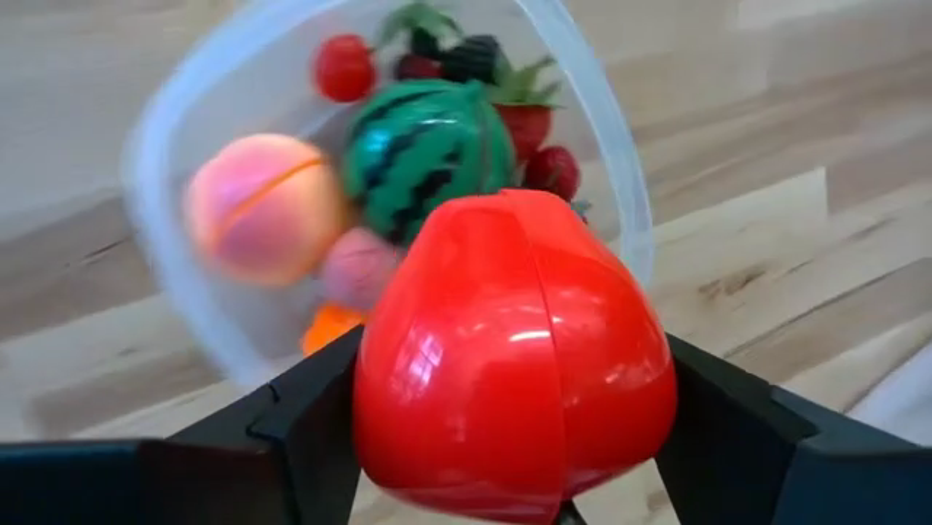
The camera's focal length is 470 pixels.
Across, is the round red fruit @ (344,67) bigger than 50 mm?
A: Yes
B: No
B: No
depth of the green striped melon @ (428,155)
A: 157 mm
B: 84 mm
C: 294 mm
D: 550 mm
A: 157 mm
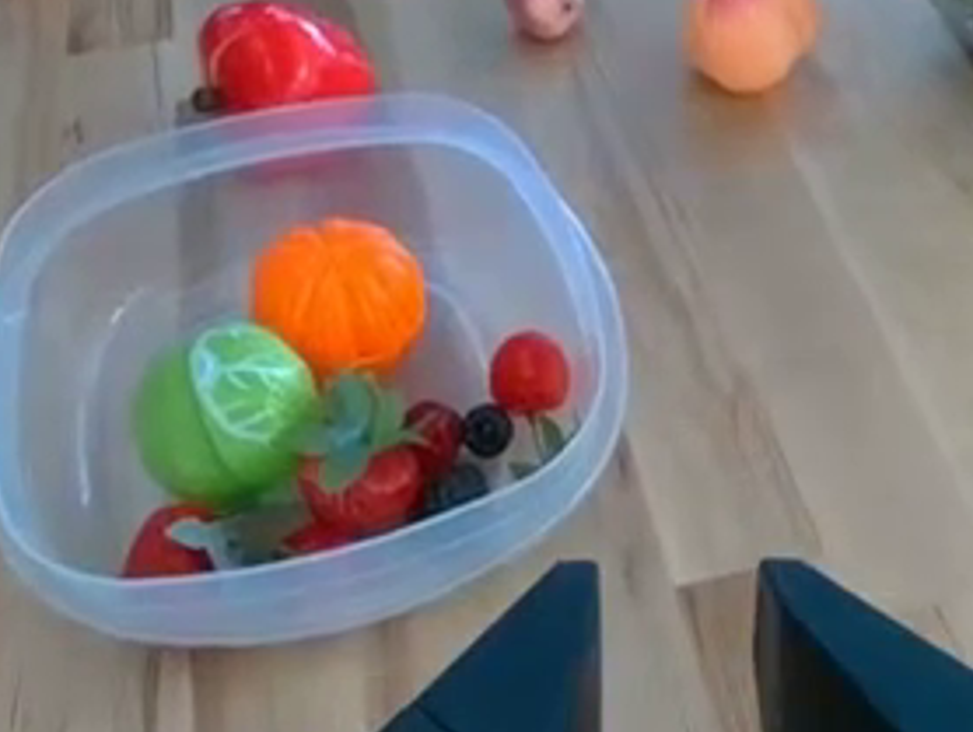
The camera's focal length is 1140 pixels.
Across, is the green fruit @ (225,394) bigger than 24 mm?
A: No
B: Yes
B: Yes
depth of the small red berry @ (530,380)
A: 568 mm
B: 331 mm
B: 331 mm
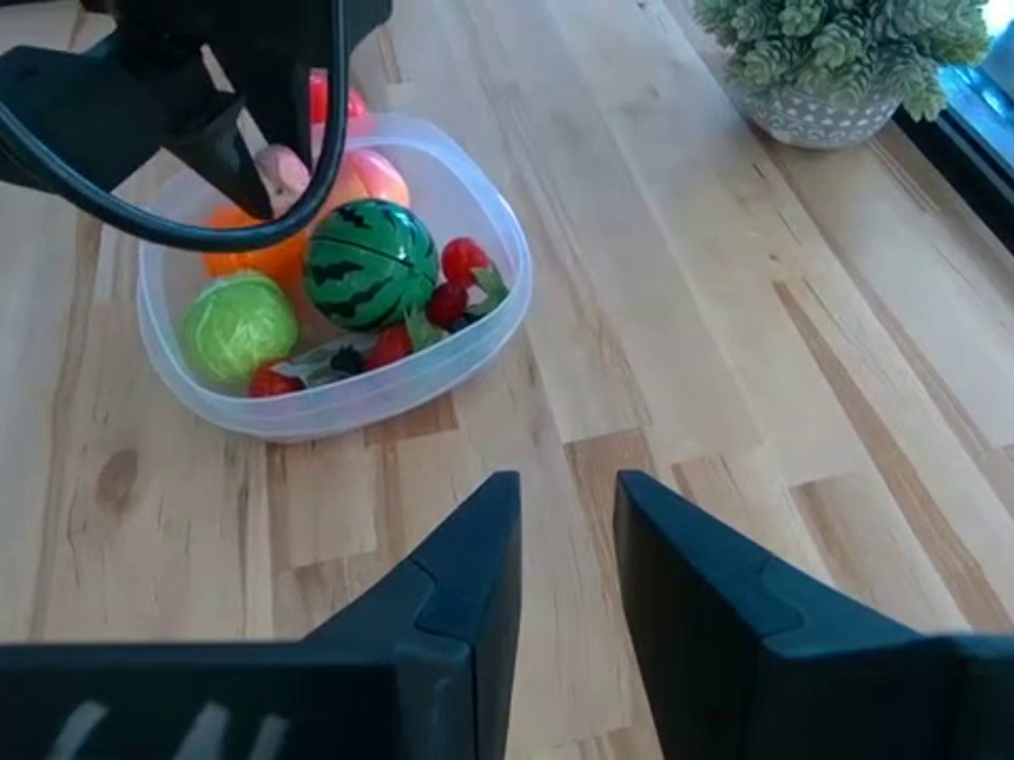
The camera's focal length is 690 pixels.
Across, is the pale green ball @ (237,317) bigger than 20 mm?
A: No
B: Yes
B: Yes
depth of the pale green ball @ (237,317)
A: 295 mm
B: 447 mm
A: 295 mm
